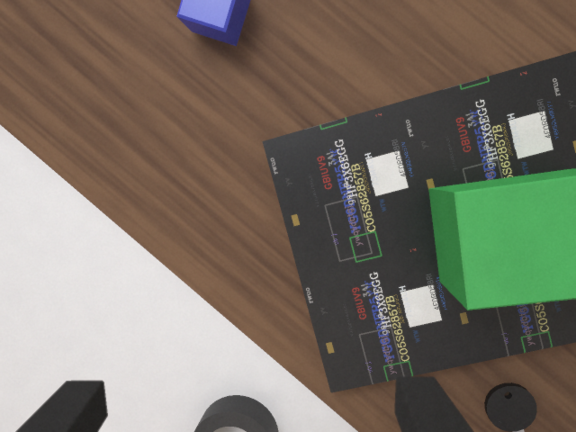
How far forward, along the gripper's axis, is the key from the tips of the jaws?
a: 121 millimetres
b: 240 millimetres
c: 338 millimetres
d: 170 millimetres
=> a
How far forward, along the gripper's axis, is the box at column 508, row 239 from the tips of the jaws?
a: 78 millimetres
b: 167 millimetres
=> a
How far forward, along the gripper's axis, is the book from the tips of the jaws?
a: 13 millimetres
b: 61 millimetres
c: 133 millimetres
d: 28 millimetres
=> c
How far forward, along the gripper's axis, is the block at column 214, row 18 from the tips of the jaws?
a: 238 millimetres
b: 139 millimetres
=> b
